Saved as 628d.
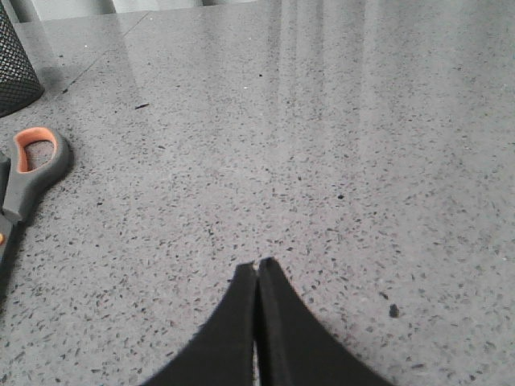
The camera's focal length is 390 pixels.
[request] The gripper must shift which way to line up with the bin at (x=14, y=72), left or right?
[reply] The answer is left.
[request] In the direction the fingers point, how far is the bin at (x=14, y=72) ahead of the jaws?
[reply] Around 25.3 cm forward.
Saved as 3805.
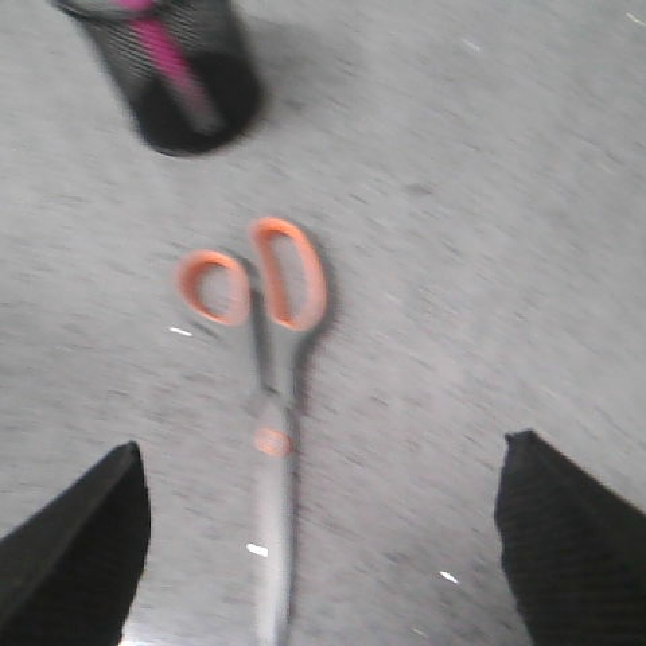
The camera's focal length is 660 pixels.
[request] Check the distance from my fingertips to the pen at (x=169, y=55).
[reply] My estimate: 27.4 cm.
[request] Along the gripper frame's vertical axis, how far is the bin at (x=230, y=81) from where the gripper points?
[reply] Just 6.0 cm up.
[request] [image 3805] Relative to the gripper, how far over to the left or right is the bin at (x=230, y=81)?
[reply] 5.0 cm to the left, roughly.
